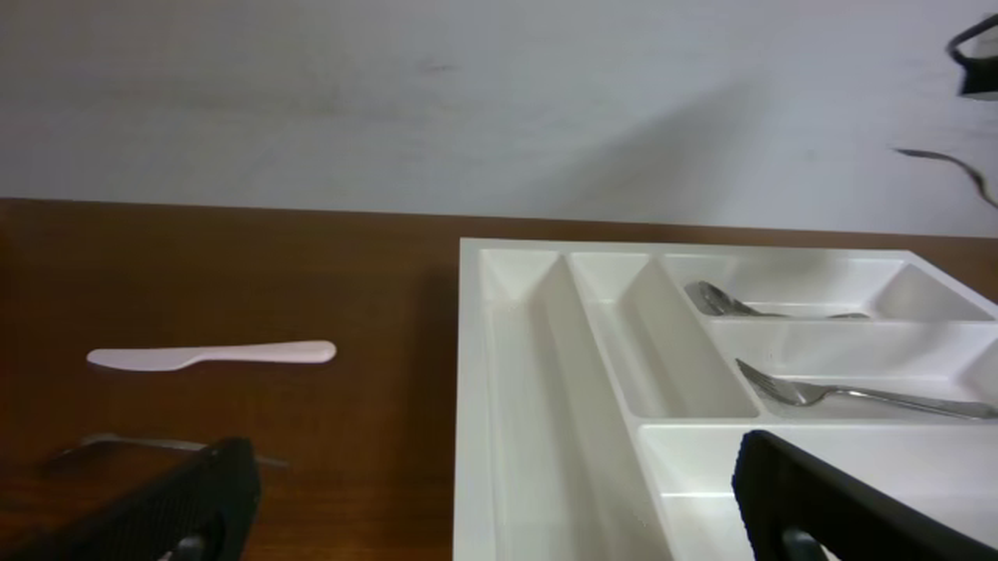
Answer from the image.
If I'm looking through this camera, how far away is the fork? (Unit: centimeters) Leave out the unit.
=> 36.6
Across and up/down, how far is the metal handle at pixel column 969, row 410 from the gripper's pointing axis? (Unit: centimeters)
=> right: 34.2, down: 17.3
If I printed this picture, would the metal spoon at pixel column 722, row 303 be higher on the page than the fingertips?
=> Yep
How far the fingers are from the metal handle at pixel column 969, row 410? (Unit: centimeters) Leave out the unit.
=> 44.0
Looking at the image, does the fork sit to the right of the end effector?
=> Yep
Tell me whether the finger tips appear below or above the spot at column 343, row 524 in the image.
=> Above
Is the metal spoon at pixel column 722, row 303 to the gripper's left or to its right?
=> right
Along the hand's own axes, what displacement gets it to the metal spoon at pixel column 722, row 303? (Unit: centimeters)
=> right: 19.8, down: 14.2, forward: 32.4
